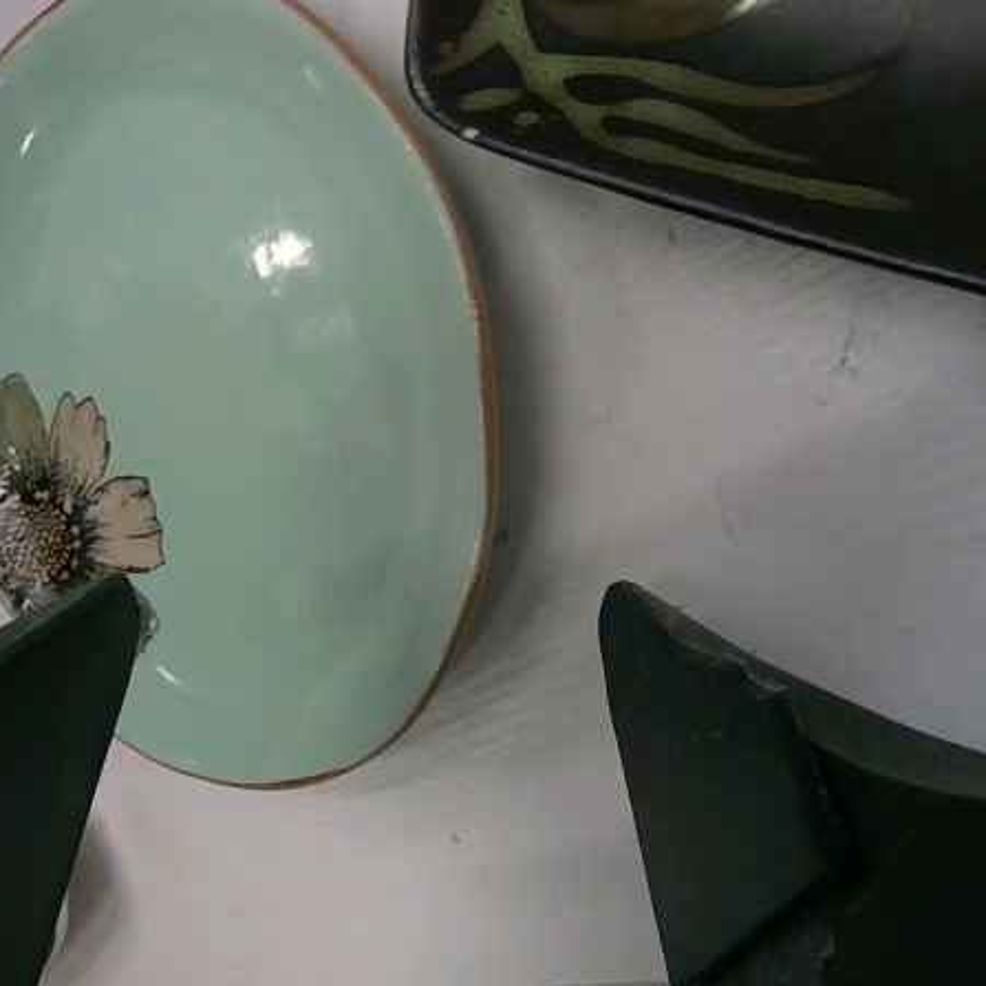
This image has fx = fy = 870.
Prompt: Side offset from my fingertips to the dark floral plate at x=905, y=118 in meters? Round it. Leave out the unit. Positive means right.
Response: +0.08

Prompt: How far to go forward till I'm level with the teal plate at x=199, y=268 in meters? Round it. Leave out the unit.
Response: 0.11

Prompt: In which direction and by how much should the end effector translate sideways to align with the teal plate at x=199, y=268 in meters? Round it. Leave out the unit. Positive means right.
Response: -0.05

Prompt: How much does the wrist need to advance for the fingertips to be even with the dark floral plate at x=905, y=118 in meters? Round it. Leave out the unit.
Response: 0.04

